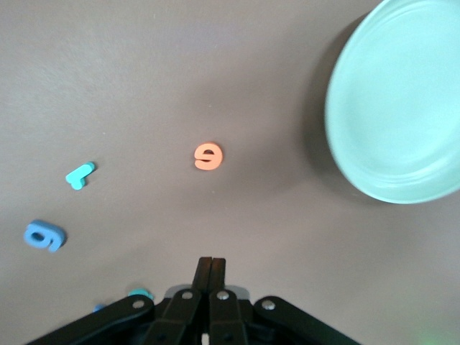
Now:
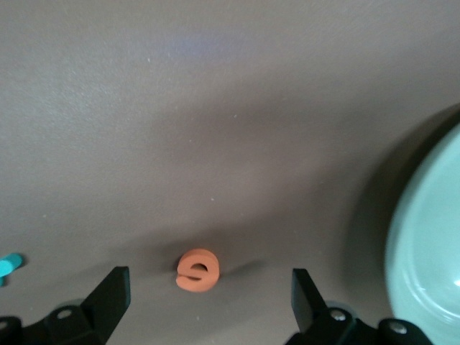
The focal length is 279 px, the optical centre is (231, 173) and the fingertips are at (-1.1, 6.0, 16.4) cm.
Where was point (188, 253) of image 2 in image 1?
[200, 145]
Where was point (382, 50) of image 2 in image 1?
out of view
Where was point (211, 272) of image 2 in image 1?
[217, 155]
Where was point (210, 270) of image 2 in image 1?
[216, 154]
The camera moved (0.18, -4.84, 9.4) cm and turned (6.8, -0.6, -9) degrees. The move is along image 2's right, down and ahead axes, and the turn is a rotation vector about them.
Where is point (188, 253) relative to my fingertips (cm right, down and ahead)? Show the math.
In image 1: (200, 145)
Lens distortion: small
Without the rotation = (200, 145) rotated by (-6.8, 0.6, 9) degrees = (205, 174)
Disparity in y = 174 − 253 = -79 px
Pixels from centre = 174 − 173 = 1 px
Depth = (focal length × move down − pixels from centre × move ahead) ÷ disparity = (279 × (-4.84) − 1 × 9.4) ÷ (-79) = (-1350.36 − 9.4) ÷ (-79) = -1359.76 ÷ (-79) = 17.2 cm
Right of the camera = (x − centre x) × depth ÷ focal length = (188 − 231) × 17.2 ÷ 279 = -2.7 cm
Down from the camera = (y − centre y) × depth ÷ focal length = (253 − 173) × 17.2 ÷ 279 = 4.9 cm
Offset = (right, down, depth) − fingertips = (-2.7, 4.9, 17.2) − (-1.1, 6.0, 16.4) = (-1.6, -1.1, 0.8) cm
If I closed now, would that point be between the fingertips? maybe
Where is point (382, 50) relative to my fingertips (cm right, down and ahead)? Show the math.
In image 1: out of view, so can't triangulate
Estimated depth ≈ 15.0 cm
Right of the camera = (x − centre x) × depth ÷ focal length = (382 − 231) × 15.0 ÷ 279 = 8.1 cm
Down from the camera = (y − centre y) × depth ÷ focal length = (50 − 173) × 15.0 ÷ 279 = -6.6 cm
Offset = (right, down, depth) − fingertips = (8.1, -6.6, 15.0) − (-1.1, 6.0, 16.4) = (9.2, -12.6, -1.4) cm
If I closed now, would that point be between the fingertips? no
